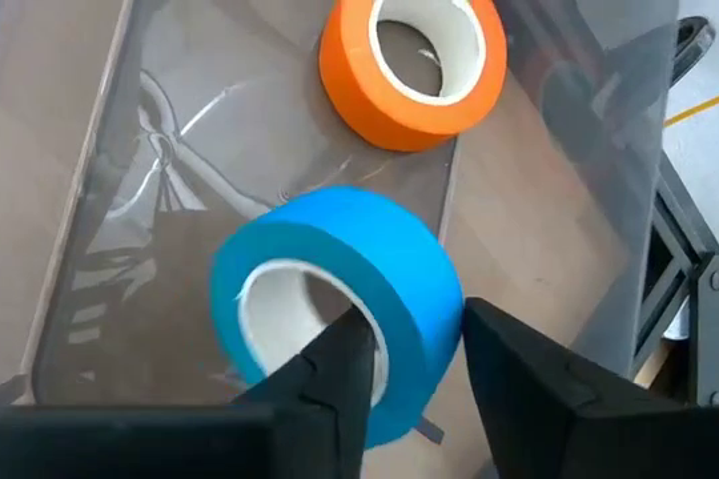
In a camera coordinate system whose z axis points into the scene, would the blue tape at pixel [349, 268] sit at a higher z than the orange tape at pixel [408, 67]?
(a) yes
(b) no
(b) no
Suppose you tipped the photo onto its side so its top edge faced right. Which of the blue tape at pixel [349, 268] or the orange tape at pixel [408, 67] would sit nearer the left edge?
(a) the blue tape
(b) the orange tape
(a) the blue tape
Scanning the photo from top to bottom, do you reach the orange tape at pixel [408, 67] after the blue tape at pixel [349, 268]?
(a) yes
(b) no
(b) no
